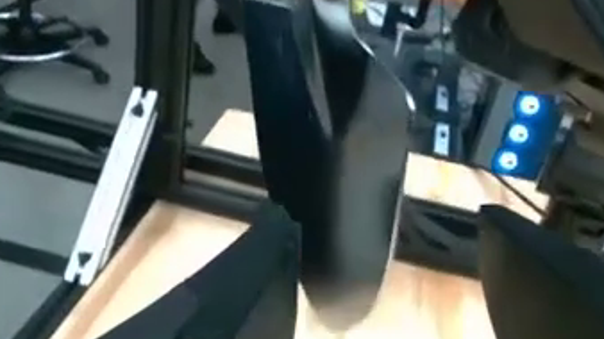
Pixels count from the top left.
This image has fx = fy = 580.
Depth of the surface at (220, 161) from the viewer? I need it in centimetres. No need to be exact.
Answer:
55 cm
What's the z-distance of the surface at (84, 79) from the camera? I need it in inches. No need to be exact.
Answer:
97 in
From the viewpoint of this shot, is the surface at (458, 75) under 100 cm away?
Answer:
Nope
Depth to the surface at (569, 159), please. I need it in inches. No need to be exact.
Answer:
16 in
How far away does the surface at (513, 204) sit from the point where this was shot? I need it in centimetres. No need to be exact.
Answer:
58 cm
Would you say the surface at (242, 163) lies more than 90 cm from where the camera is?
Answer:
Nope
